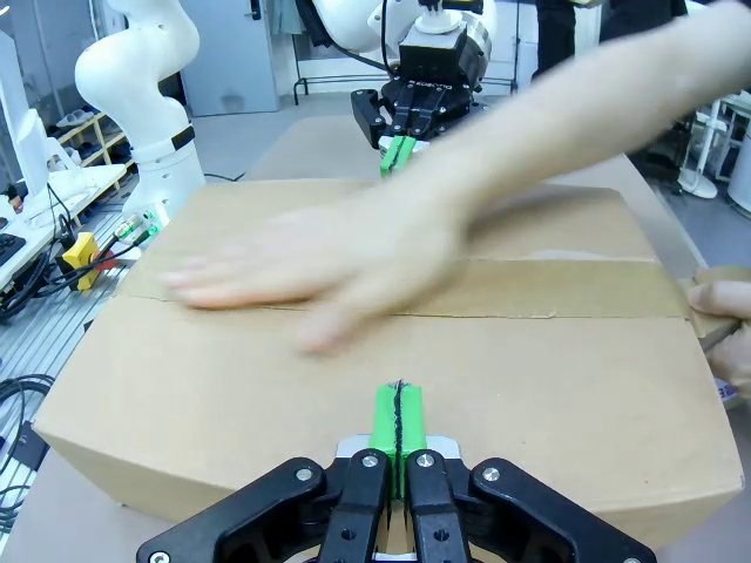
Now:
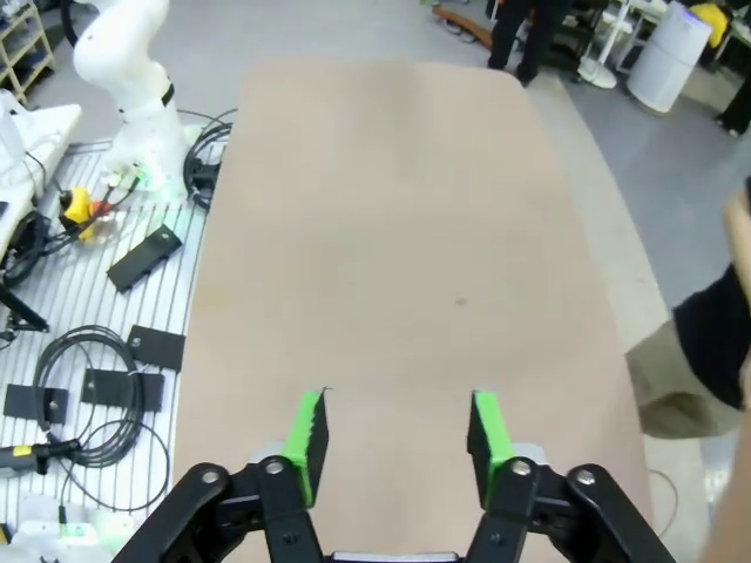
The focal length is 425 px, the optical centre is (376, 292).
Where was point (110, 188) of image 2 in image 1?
[115, 238]
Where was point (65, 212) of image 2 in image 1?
[62, 254]
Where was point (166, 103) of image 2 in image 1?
[179, 146]
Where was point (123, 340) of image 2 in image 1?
hidden
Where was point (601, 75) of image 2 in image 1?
[701, 185]
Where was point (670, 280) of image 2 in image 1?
out of view
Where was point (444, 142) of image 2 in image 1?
hidden
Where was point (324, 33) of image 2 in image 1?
hidden
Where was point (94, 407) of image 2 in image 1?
[17, 463]
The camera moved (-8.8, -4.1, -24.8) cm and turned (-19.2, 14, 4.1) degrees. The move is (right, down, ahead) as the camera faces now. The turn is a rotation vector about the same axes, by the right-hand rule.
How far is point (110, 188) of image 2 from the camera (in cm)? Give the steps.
Same point in image 1: (115, 238)
Lens distortion: too large to triangulate
Estimated depth ≈ 70.2 cm
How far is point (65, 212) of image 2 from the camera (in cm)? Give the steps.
Same point in image 1: (62, 254)
Lens distortion: too large to triangulate
Estimated depth ≈ 65.3 cm
